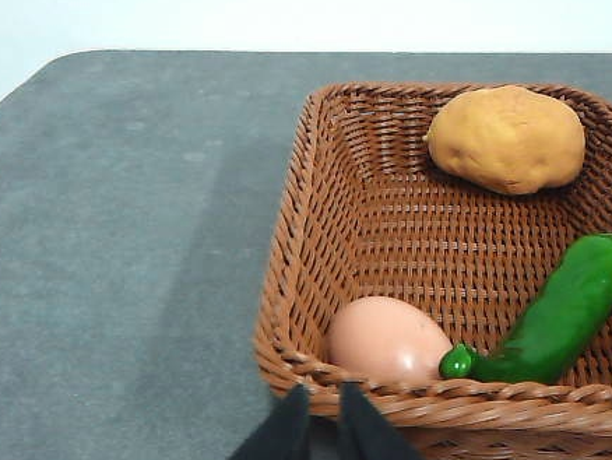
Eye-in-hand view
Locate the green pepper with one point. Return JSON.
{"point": [559, 311]}
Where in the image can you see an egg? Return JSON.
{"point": [387, 340]}
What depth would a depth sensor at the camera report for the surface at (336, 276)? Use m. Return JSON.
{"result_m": 0.313}
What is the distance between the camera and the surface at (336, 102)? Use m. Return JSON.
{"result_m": 0.423}
